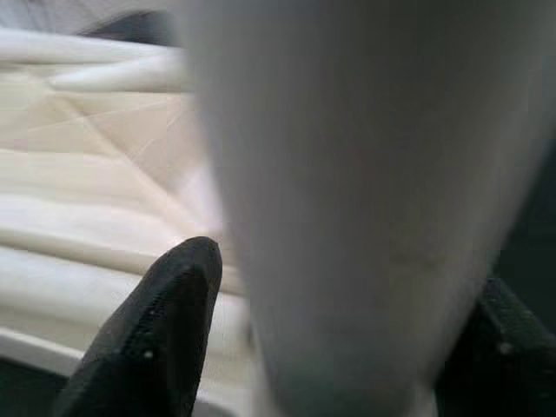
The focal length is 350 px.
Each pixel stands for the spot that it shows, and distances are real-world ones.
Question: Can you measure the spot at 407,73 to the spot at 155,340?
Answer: 7.0 centimetres

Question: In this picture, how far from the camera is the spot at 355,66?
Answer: 7.2 centimetres

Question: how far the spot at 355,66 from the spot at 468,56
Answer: 2.6 centimetres

